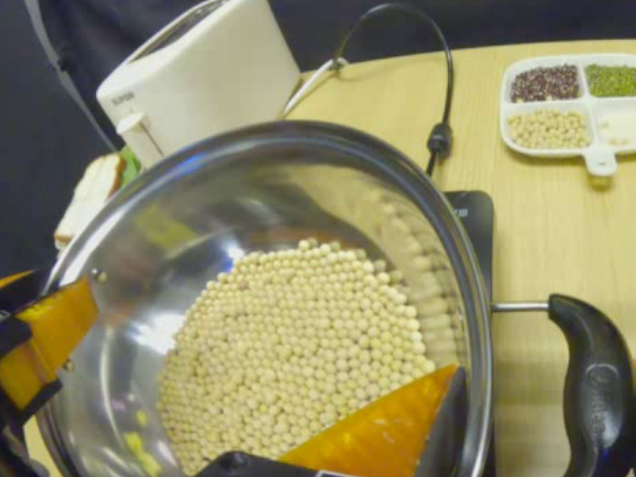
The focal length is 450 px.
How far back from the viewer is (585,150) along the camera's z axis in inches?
11.01

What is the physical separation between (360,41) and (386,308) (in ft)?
1.534

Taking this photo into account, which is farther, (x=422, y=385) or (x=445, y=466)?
(x=422, y=385)

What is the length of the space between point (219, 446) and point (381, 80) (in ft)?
1.435

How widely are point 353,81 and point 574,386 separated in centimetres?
47.1

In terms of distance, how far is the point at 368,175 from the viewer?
8.19 inches

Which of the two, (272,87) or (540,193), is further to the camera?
(272,87)

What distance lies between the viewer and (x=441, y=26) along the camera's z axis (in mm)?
515

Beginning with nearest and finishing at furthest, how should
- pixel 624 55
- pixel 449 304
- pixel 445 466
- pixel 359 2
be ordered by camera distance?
pixel 445 466 → pixel 449 304 → pixel 624 55 → pixel 359 2

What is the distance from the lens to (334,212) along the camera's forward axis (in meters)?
0.252

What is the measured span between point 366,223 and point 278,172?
63mm

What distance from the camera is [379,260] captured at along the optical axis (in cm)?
23.8

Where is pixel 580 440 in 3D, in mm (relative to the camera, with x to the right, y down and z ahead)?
(62, 65, 93)

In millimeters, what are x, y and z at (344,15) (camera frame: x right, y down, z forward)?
(5, -335, 542)

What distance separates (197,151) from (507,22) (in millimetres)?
456

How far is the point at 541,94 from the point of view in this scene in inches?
13.34

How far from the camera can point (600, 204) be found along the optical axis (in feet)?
0.869

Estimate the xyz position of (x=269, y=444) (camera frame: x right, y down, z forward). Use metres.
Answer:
(-0.037, 0.114, 0.204)

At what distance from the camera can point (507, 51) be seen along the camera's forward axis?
425mm

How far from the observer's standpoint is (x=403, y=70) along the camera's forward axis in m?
0.474

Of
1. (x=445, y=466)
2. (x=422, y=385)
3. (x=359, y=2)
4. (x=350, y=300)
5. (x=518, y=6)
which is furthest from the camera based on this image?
(x=359, y=2)

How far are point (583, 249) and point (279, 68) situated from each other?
404 millimetres

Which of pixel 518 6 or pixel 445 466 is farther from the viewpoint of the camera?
pixel 518 6
